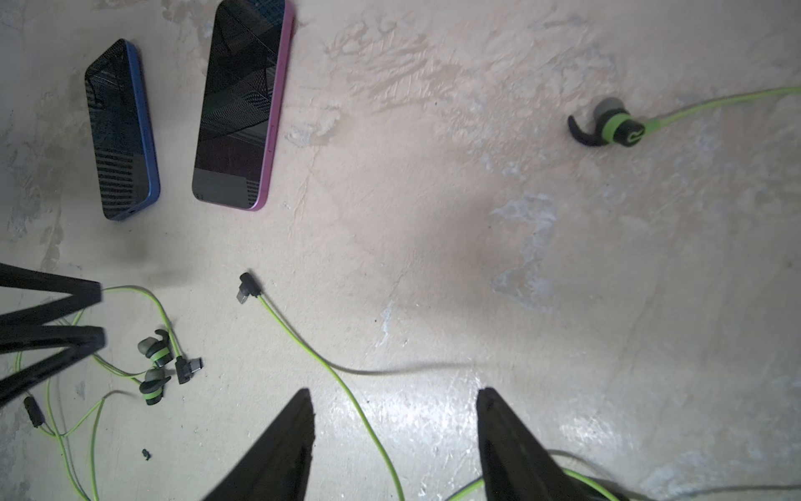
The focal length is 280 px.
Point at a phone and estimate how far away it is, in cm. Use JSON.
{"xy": [115, 86], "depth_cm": 26.7}
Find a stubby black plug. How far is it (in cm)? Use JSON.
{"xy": [248, 287], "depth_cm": 20.8}
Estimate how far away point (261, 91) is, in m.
0.214
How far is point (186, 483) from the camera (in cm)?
23.0
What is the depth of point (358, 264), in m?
0.186
